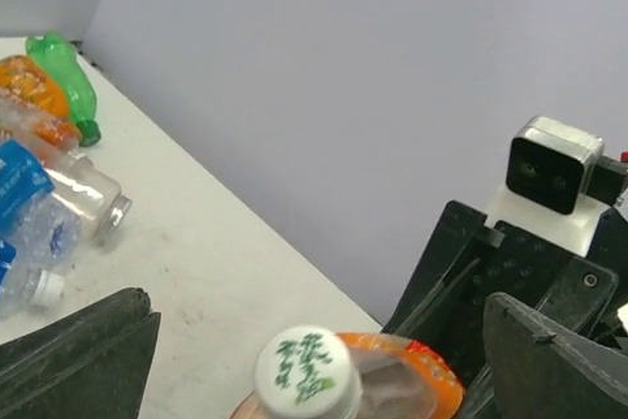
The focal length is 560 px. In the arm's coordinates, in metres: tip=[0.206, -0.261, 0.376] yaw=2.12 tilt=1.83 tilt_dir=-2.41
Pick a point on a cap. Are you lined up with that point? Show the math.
Cap: pixel (304, 372)
Going straight down, the gripper lands at: (263, 361)
Error right in the image ≈ 0.011 m
Error up in the image ≈ -0.003 m
Image right, in the arm's axes = (cos(yaw), sin(yaw)) = (cos(2.12), sin(2.12)) = (-0.522, 0.853)
Image up, in the arm's axes = (-sin(yaw), cos(yaw)) = (-0.853, -0.522)
Move = error right × image right + error up × image up = 0.011 × (-0.522, 0.853) + (-0.003) × (-0.853, -0.522) = (-0.003, 0.011) m
New position = tip + move = (0.206, -0.261) + (-0.003, 0.011) = (0.203, -0.250) m
Length of the move = √((-0.003)² + 0.011²) = 0.011 m
Lined up (within 0.02 m)? 0.011 < 0.02, so yes
